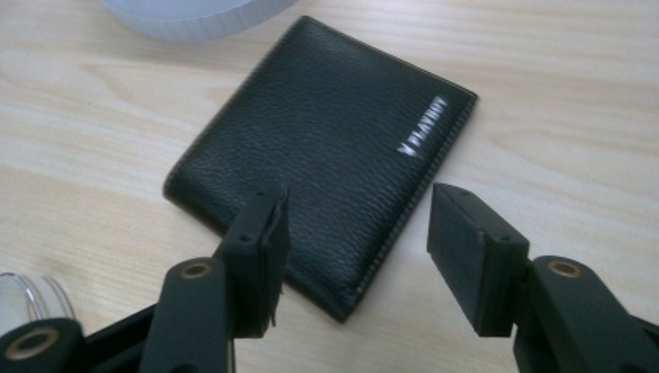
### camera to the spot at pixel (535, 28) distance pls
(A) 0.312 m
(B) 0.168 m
B

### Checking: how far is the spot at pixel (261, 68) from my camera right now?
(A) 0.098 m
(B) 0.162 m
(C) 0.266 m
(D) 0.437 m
B

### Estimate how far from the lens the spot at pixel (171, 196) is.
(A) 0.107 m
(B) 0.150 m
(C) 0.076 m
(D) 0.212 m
B

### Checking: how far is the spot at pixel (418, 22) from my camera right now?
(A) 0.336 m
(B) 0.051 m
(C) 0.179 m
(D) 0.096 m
C

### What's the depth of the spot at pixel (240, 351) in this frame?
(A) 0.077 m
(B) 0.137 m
B

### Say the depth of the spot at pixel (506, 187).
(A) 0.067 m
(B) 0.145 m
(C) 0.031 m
B

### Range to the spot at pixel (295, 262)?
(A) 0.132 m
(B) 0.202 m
A

